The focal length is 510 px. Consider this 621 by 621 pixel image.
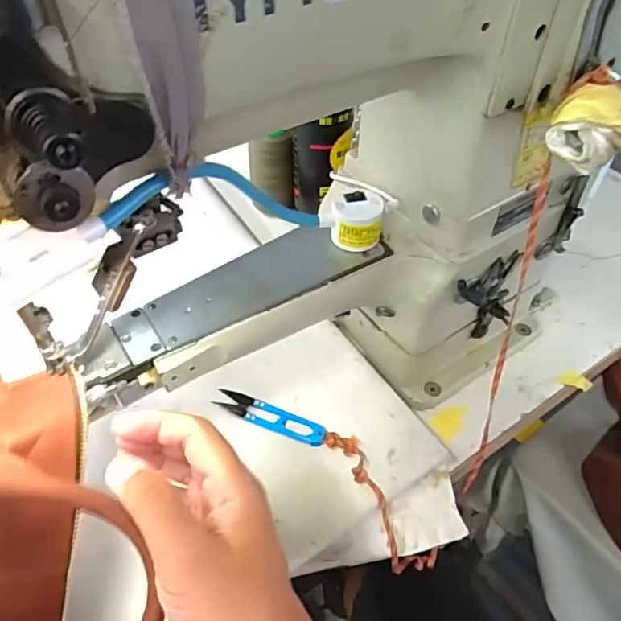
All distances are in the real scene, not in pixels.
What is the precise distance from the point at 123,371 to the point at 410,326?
0.220m

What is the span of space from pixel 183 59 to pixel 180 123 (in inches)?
1.06

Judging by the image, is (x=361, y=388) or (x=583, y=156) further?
(x=361, y=388)

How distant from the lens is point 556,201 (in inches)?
15.63

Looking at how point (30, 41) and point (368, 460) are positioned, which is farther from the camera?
point (368, 460)

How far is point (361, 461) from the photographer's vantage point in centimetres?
39.8

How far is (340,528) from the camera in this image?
382mm

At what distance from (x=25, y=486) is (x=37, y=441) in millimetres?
34

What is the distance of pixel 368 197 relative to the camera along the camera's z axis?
0.363 m

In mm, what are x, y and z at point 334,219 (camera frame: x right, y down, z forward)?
(17, -64, 360)

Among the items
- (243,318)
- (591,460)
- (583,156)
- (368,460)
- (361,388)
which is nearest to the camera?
(583,156)

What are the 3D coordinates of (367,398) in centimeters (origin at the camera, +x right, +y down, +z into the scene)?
(4.9, 7.6, 44.1)

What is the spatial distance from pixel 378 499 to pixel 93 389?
0.222 metres

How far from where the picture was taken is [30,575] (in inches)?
10.14

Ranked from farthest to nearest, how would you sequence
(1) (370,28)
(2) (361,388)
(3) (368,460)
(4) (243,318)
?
(2) (361,388), (3) (368,460), (4) (243,318), (1) (370,28)

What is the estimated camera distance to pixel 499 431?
17.70 inches

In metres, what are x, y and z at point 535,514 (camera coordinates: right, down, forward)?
(0.278, 0.252, 0.634)

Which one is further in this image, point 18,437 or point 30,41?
point 18,437

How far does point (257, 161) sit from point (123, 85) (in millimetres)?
414

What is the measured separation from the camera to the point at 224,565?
22.7cm

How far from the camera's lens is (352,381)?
1.485 feet

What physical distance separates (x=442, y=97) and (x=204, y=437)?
24.1cm

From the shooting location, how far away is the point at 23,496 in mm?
235
